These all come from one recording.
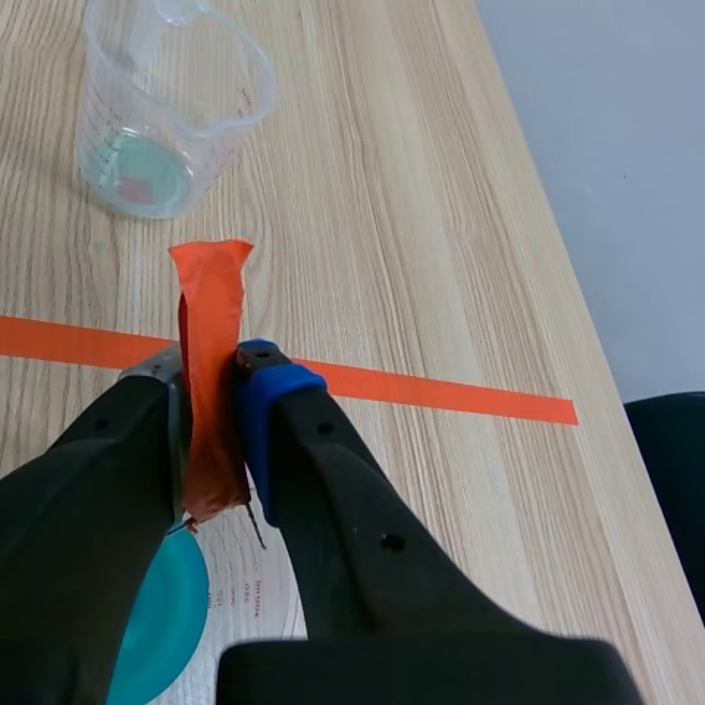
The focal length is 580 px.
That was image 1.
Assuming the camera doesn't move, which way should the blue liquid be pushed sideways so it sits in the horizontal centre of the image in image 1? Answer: right
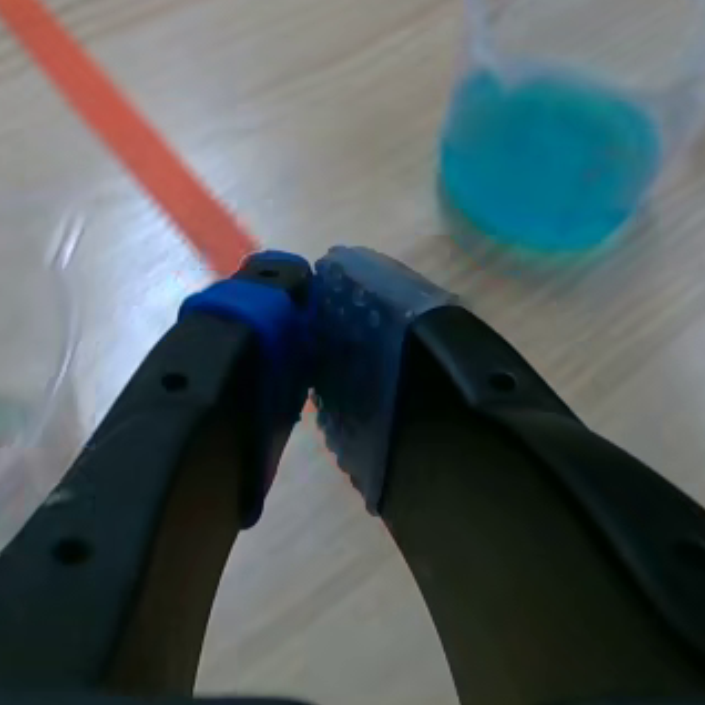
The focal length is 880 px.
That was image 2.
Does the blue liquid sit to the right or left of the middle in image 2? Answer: right
